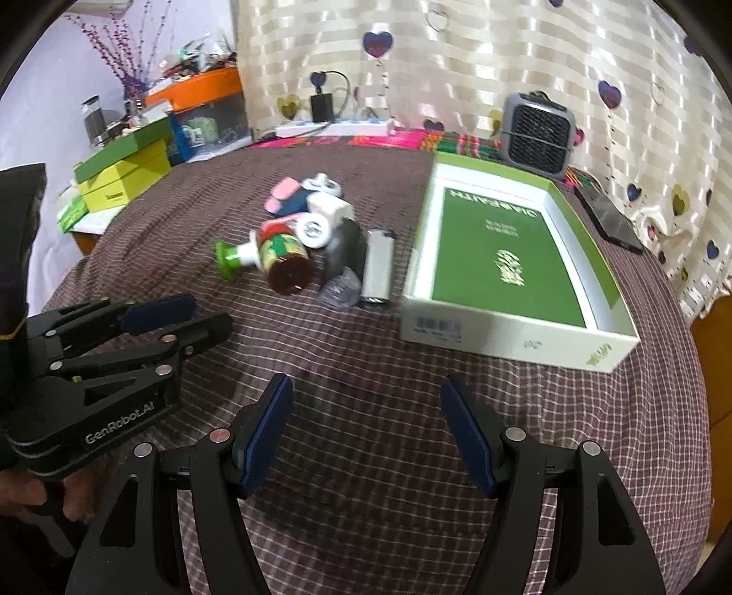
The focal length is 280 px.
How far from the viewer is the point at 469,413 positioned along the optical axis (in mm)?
85

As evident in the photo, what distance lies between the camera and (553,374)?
0.436 ft

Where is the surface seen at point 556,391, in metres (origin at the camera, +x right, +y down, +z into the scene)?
(0.108, 0.047, 0.126)

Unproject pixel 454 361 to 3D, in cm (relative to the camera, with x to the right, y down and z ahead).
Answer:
(4.9, 2.9, 14.4)

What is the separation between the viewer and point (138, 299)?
18.6 centimetres

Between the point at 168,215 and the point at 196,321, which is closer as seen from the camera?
the point at 196,321

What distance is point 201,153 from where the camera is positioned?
0.54 metres

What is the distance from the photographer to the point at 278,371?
0.473 ft

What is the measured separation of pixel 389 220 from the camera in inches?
9.53

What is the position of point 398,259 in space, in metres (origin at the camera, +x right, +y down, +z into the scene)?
(0.025, -0.035, 0.204)

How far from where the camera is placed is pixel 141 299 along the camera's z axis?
0.19m

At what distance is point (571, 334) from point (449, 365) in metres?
0.07

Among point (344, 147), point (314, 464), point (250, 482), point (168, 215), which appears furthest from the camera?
point (344, 147)

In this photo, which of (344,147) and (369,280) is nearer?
(369,280)

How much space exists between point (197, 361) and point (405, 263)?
0.15 meters

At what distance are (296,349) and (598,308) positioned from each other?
0.21m

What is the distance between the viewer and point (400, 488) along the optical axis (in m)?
0.10

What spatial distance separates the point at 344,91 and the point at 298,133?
0.498 feet

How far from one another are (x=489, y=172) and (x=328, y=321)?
0.835 ft

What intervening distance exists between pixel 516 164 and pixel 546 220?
161 millimetres

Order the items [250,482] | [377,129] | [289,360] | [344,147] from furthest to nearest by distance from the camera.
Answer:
[377,129] > [344,147] > [289,360] > [250,482]

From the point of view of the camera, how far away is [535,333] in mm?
121
